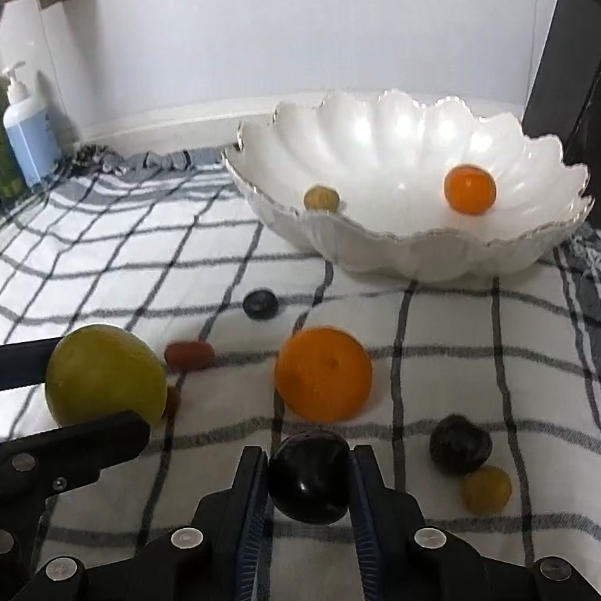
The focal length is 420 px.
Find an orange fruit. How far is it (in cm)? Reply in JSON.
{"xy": [321, 368], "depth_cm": 19.2}
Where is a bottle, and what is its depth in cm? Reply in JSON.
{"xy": [27, 123], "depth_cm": 38.5}
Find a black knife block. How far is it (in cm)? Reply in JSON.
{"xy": [577, 86], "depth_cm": 25.5}
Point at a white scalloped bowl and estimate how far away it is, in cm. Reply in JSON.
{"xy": [387, 151], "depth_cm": 38.9}
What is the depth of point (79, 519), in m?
0.178
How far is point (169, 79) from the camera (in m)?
0.421
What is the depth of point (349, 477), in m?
0.114
